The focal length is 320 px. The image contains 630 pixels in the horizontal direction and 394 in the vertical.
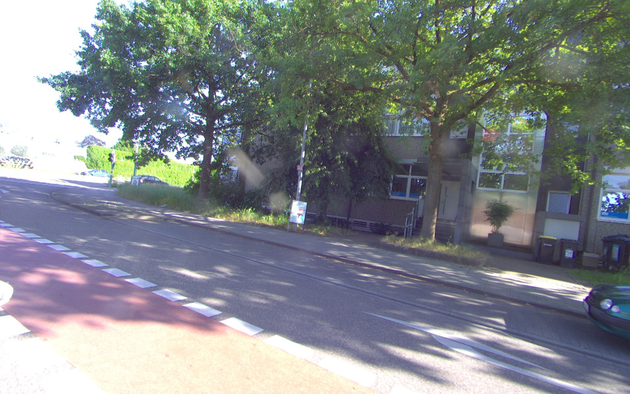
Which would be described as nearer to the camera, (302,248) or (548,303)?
(548,303)

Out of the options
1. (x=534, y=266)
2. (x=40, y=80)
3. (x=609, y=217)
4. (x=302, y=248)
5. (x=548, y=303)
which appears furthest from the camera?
(x=609, y=217)

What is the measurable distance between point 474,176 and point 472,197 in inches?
41.8

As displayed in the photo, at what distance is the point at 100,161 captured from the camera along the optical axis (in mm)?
61175

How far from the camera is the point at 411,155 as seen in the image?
19.6m

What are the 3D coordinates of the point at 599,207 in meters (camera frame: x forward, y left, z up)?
(15.02, -13.14, -0.10)

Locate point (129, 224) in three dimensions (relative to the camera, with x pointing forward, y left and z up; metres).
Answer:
(10.98, 6.33, -0.61)

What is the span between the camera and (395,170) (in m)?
16.6

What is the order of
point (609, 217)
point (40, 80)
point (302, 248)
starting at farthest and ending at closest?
point (609, 217) → point (40, 80) → point (302, 248)

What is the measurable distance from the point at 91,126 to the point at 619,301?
780 inches

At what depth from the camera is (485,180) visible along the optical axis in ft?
63.7

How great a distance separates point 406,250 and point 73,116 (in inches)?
619

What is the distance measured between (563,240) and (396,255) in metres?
7.33

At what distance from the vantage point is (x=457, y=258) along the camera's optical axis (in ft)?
32.2

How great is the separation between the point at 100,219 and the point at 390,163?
504 inches

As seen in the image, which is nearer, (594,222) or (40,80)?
(40,80)

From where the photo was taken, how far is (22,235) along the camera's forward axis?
7.01m

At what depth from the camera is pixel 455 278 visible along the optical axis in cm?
807

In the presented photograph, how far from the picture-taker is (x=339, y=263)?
28.3 ft

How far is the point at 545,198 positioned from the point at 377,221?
29.0 feet

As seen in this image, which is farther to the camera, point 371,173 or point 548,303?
point 371,173

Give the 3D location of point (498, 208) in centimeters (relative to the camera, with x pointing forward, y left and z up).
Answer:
(1489, -836, -14)

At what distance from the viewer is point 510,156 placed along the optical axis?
1473 cm
